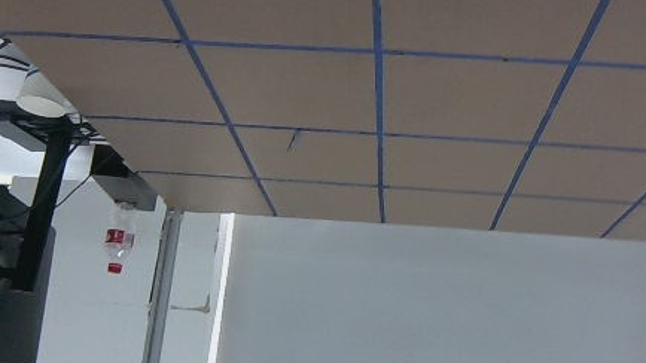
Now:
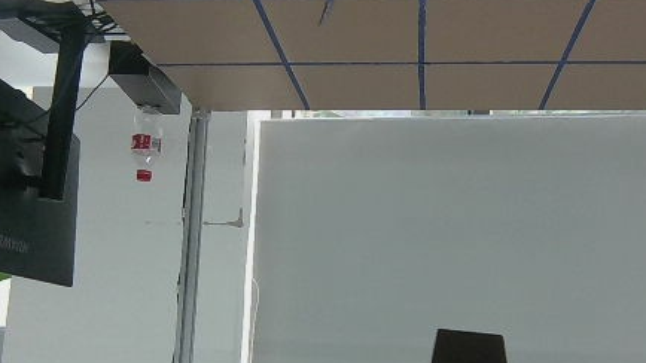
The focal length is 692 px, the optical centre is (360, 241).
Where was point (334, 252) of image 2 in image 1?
[296, 343]
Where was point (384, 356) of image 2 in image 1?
out of view
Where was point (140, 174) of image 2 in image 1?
[111, 267]
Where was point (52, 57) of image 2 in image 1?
[38, 155]
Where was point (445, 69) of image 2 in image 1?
[403, 193]
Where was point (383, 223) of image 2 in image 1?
[346, 318]
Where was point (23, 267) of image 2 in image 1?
out of view
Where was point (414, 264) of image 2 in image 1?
[374, 359]
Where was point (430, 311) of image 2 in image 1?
out of view
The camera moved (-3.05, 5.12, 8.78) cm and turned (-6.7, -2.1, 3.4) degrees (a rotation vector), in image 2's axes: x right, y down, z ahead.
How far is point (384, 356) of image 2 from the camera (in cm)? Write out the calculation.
Match in image 1: out of view, so can't triangulate
Depth by eye ~ 251.4 cm
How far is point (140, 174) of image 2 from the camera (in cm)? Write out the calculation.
Match in image 1: (111, 267)
Lens distortion: small
With the camera's turn undone = (111, 267) rotated by (6.7, 2.1, -3.4) degrees = (139, 200)
Shift in y = 200 - 174 = 26 px
Pixels from centre = 200 - 241 = -41 px
Depth = (focal length * move down - pixels from centre * move ahead) / shift = (692 * 5.12 - (-41) * 8.78) / 26 = (3543.04 - (-359.98)) / 26 = 3903.02 / 26 = 150.1 cm
